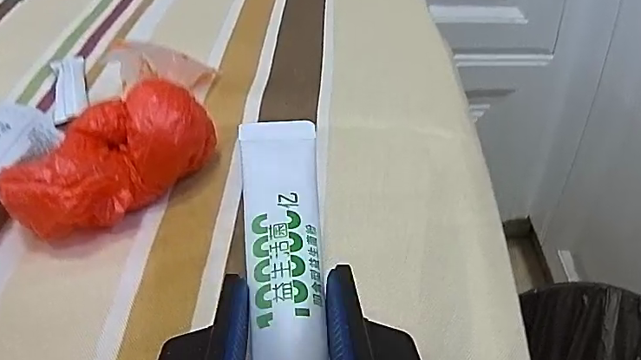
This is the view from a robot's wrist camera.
Measured across, the red plastic bag seen at (121, 153) comes to 4.5cm.
From the viewpoint of this photo, the red plastic bag seen at (121, 153) is 21.1cm away.
